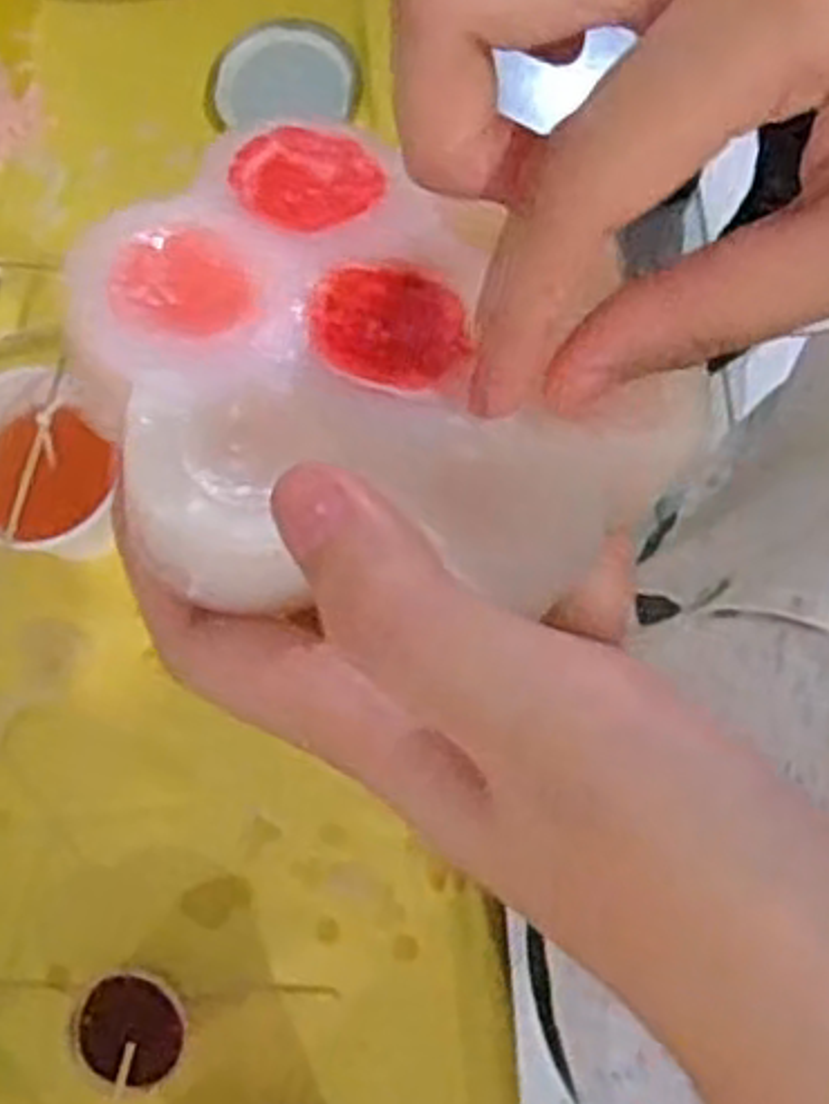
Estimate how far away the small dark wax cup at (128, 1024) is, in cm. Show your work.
Edges: (128, 972), (128, 1091)
Actual size ~ 4.8 cm
Size in the image = 1091 - 972 = 119 px
Focal length ~ 1350 px
Distance from the camera = focal length * actual size / size in the image = 1350 * 4.8 / 119 = 54.5 cm
